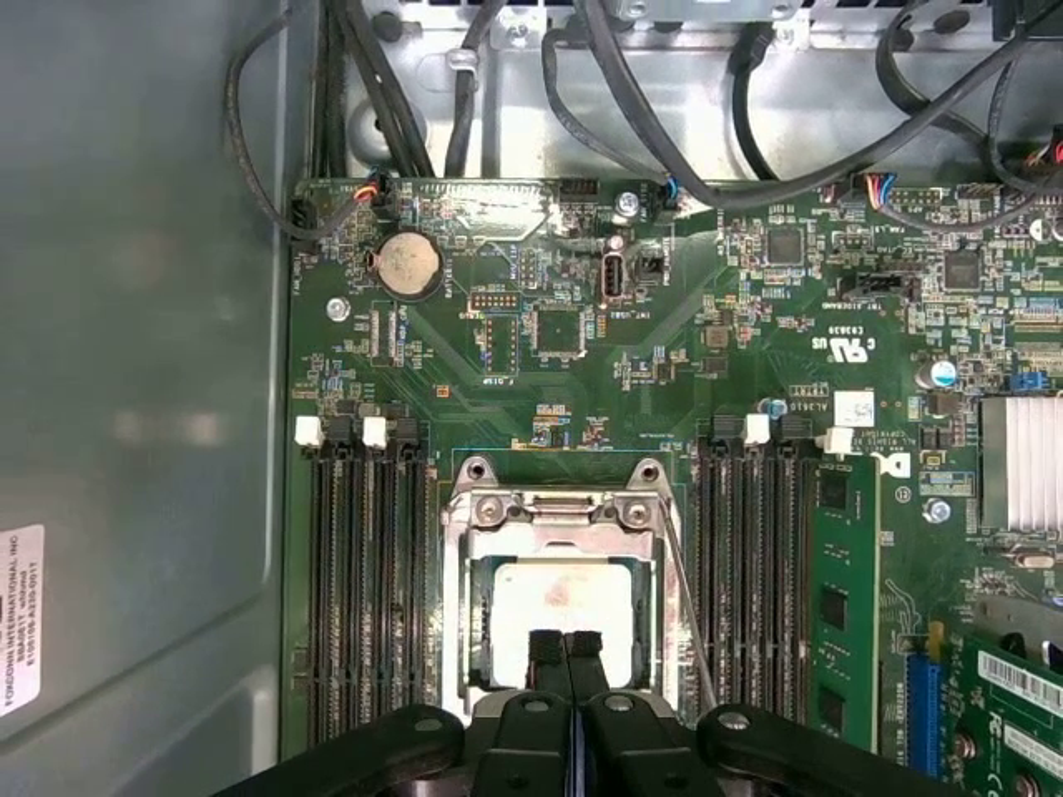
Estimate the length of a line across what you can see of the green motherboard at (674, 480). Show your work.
True size ≈ 22.9 cm
Endpoints: (289, 465), (1020, 495)
Apparent size = sqrt((1020 - 289)^2 + (495 - 465)^2) = 732 px
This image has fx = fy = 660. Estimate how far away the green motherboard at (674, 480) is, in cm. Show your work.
Distance from the camera = focal length * true size / apparent size = 660 * 22.9 / 732 = 20.6 cm
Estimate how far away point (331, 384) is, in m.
0.21
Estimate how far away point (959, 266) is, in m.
0.21
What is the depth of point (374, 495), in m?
0.21
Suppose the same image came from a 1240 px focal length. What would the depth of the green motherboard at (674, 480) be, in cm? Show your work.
Distance from the camera = focal length * true size / apparent size = 1240 * 22.9 / 732 = 38.8 cm
